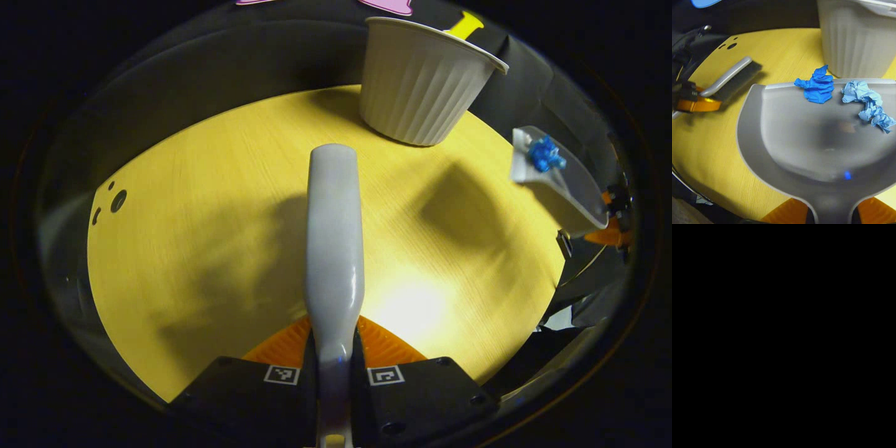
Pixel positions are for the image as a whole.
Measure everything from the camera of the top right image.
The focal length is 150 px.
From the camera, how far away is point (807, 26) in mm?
542

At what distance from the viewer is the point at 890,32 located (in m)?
0.156

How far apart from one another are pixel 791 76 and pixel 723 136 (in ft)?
0.840

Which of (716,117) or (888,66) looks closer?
(888,66)

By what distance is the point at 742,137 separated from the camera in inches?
6.08

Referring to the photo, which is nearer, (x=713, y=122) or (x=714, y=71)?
(x=713, y=122)

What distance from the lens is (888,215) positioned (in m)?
0.056

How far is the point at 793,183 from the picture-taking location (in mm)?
131

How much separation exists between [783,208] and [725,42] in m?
0.888

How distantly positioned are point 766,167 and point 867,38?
10.18 inches

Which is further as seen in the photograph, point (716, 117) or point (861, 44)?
point (716, 117)

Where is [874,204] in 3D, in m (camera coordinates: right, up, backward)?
(0.066, -0.084, -0.076)

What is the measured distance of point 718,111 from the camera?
16.29 inches

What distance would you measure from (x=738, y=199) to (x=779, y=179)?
0.753ft

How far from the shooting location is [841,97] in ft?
0.582

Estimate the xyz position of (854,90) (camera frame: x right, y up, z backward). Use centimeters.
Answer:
(8.5, 3.3, -16.3)

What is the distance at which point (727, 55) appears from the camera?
0.597 meters
